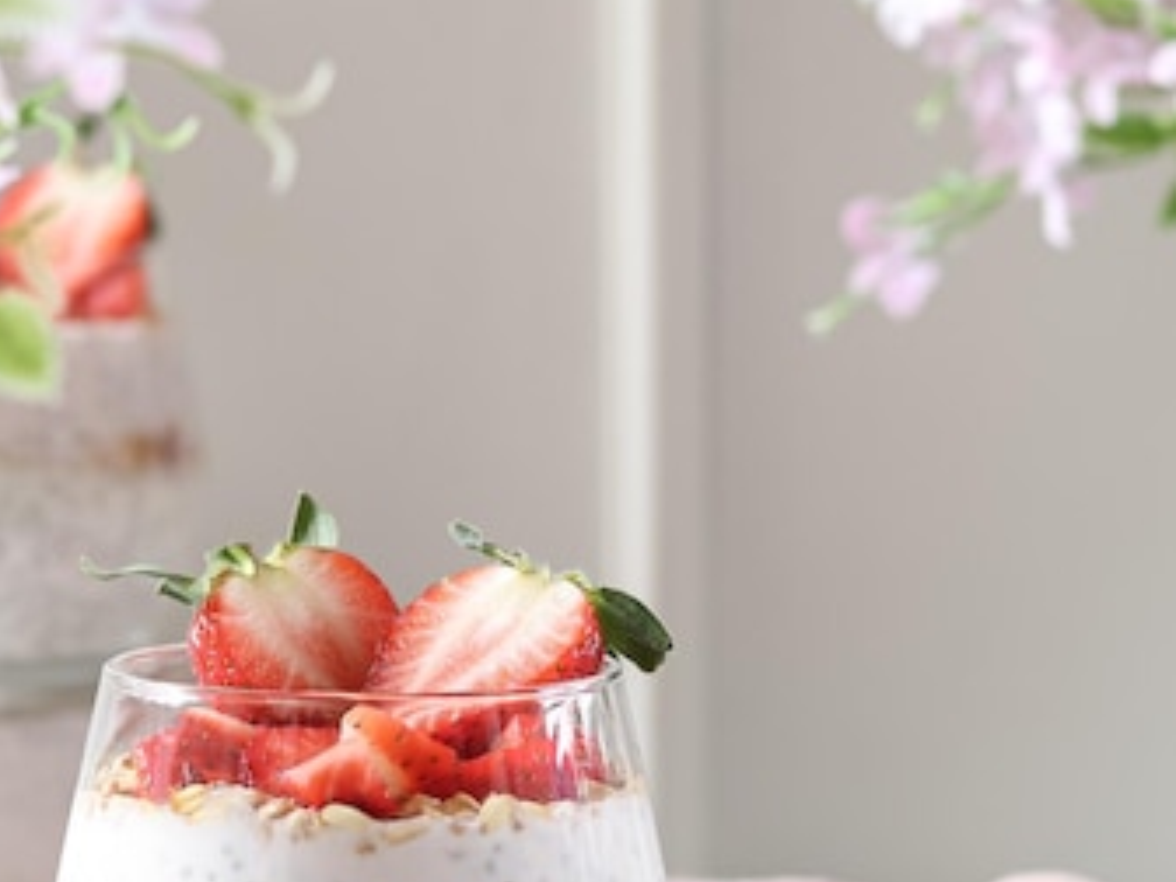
Going straight from pixel (1160, 12) to the glass rim at pixel (190, 691) covers 23.5 centimetres.
The distance from the camera to the glass rim at pixel (190, 691) is 82.5 centimetres.
In this image, the depth of the halved strawberry on top at pixel (281, 610) is roughly 83.3 centimetres.
How much farther pixel (1160, 12) is than pixel (561, 649) from the camera: 13.8 centimetres.
Going straight from the halved strawberry on top at pixel (281, 610) to pixel (537, 726) covers 4.1 centimetres.
The camera sees pixel (589, 771) at a depth of 82.7 centimetres.
